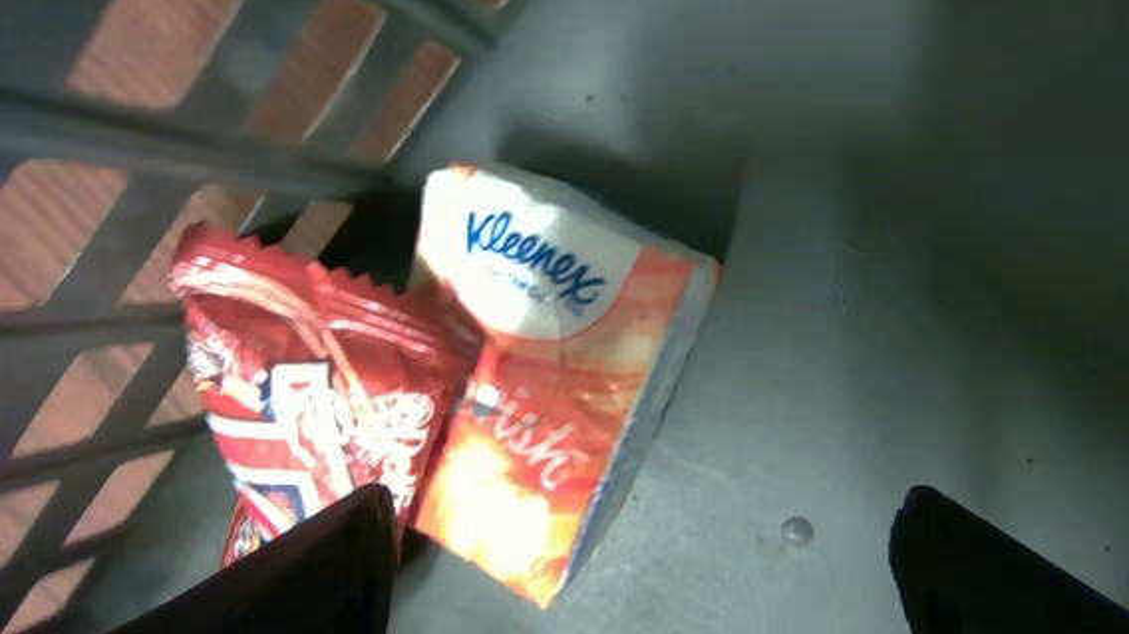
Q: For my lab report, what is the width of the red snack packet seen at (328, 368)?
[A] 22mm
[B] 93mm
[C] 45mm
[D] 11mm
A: C
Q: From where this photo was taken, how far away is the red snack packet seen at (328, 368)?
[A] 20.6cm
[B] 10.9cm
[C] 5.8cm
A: B
